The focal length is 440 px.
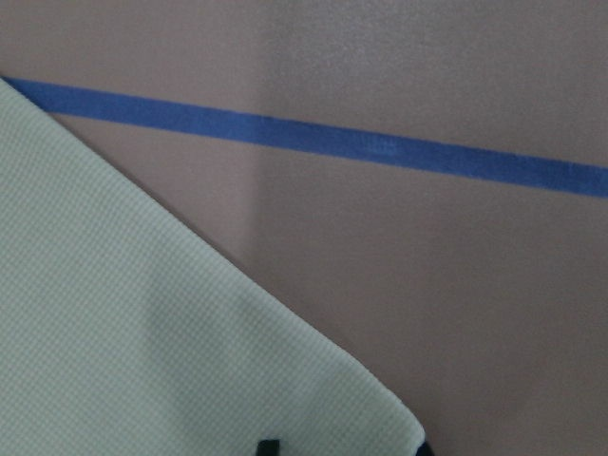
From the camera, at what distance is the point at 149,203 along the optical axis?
14.7 cm

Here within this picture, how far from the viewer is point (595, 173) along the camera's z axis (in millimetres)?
143

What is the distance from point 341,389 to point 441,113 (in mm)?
96

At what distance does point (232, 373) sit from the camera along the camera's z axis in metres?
0.145

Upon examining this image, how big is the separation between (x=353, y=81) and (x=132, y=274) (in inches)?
3.87

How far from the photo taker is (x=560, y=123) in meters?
0.143

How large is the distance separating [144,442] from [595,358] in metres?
0.152

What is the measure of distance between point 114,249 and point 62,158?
35 millimetres

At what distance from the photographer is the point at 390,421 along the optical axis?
142 mm

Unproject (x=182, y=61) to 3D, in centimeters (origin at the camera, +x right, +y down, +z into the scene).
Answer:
(-4.1, -5.6, 14.8)

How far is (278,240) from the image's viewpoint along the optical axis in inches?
5.80

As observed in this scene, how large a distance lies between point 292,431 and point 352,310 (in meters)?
0.044

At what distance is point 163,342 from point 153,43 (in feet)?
0.331

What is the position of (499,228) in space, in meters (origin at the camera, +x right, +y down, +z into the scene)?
(0.064, 0.001, 0.144)

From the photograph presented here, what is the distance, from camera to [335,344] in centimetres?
14.7

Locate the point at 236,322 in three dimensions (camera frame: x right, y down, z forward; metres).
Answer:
(-0.023, 0.032, 0.145)

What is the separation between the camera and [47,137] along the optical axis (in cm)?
14.8

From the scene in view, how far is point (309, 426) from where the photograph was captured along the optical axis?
144 millimetres
